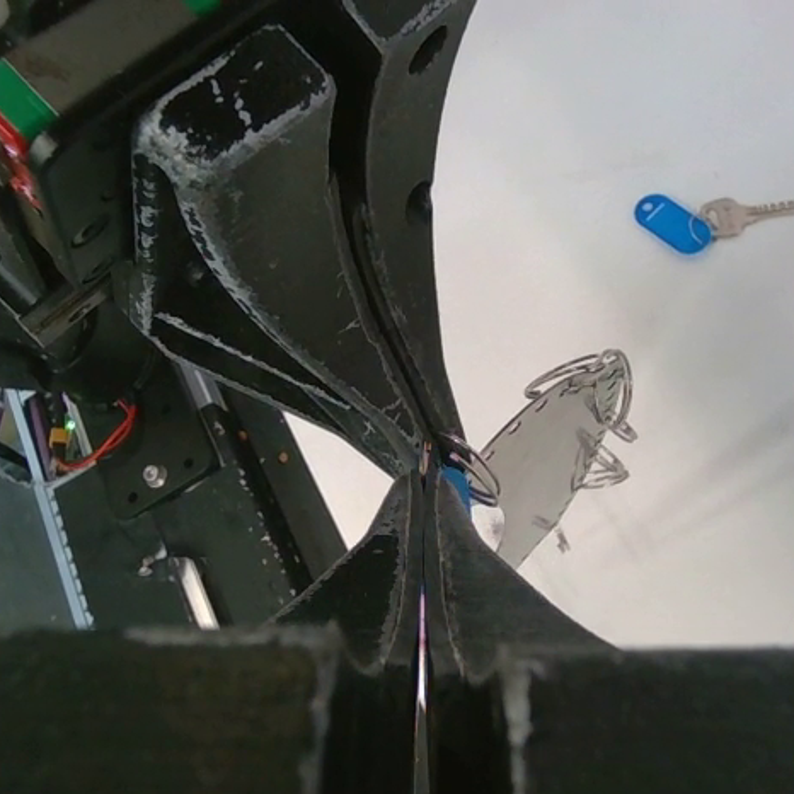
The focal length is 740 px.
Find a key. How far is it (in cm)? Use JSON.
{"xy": [728, 213], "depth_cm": 41.5}
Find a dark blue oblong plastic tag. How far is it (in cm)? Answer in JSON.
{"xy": [661, 217], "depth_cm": 41.9}
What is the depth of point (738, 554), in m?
0.362
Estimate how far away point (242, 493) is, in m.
0.430
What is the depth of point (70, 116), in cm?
7.5
